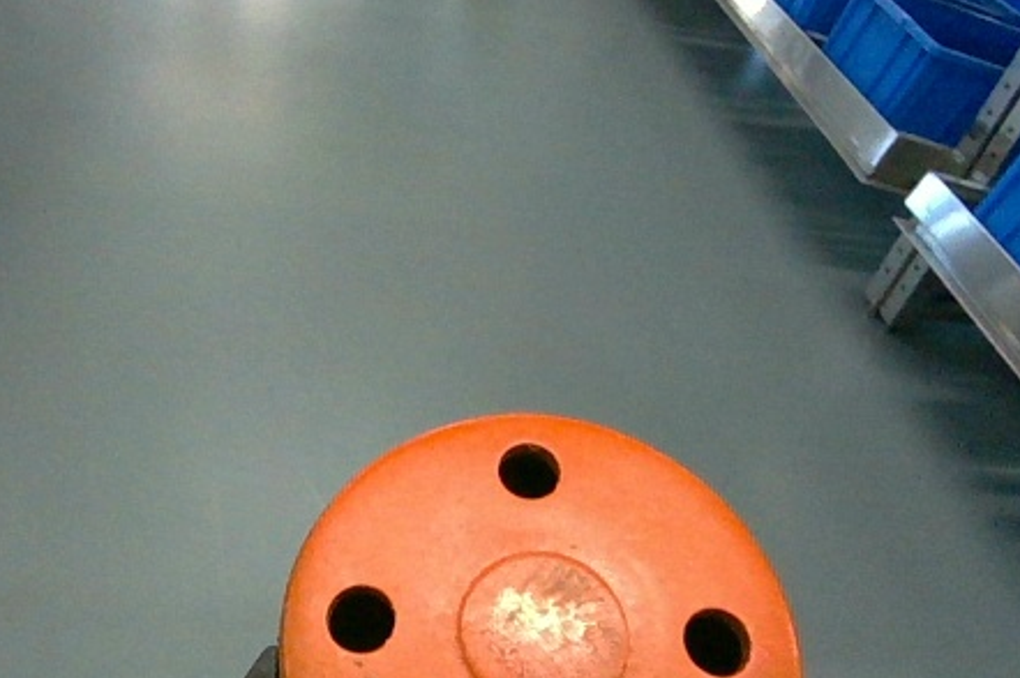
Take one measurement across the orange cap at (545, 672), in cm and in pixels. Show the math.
Real size ≈ 4.1 cm
Endpoints: (282, 672), (799, 672)
Size in pixels = 799 − 282 = 517 px
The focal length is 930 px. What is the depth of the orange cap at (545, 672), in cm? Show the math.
Depth = focal length × real size / size in pixels = 930 × 4.1 / 517 = 7.4 cm
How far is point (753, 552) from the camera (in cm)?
7.8
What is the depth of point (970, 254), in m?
1.502
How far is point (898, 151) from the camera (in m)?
1.722
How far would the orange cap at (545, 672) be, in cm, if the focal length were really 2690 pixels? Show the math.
Depth = focal length × real size / size in pixels = 2690 × 4.1 / 517 = 21.3 cm
